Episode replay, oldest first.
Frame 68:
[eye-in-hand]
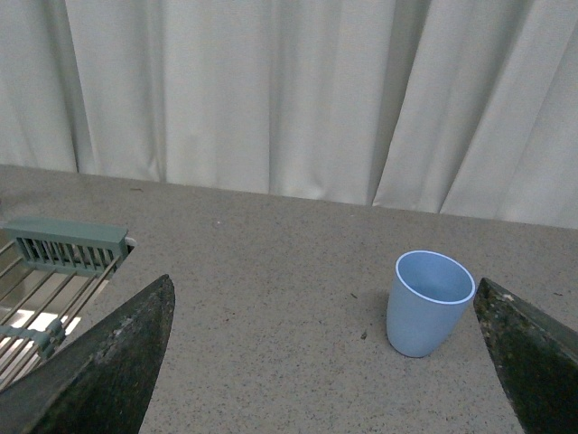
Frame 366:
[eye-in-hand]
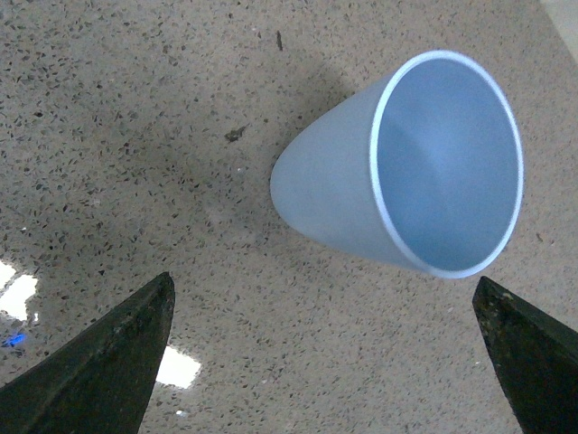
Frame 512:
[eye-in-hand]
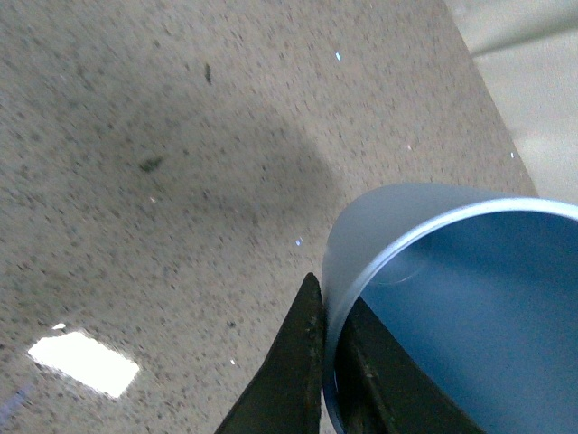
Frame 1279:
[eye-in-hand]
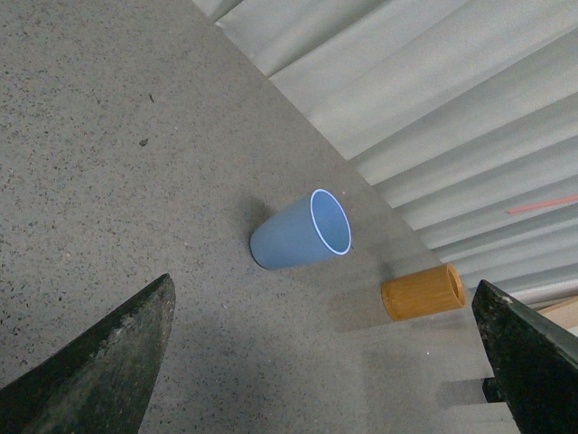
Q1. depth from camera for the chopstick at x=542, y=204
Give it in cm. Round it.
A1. roughly 86 centimeters

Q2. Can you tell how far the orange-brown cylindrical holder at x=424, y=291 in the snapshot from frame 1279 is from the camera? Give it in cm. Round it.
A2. roughly 63 centimeters

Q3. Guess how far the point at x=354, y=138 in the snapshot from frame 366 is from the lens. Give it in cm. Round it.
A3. roughly 12 centimeters

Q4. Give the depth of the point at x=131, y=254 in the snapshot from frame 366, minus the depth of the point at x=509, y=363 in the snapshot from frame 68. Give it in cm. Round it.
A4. 9 centimeters

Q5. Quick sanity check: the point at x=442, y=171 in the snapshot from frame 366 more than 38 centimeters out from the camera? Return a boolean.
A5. false

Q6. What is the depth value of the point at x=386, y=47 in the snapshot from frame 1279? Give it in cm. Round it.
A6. roughly 58 centimeters

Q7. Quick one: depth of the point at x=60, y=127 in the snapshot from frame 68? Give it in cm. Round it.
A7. roughly 69 centimeters

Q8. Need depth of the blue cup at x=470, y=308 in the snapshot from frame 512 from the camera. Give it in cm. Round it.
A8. roughly 14 centimeters

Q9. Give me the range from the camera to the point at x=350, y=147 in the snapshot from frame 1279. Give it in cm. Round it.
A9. roughly 75 centimeters

